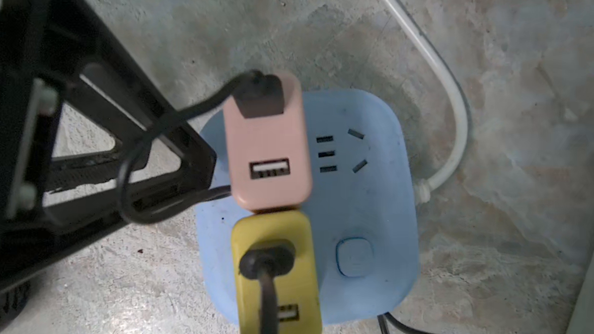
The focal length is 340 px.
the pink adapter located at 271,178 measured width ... 1 inch
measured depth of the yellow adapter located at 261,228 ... 4 inches
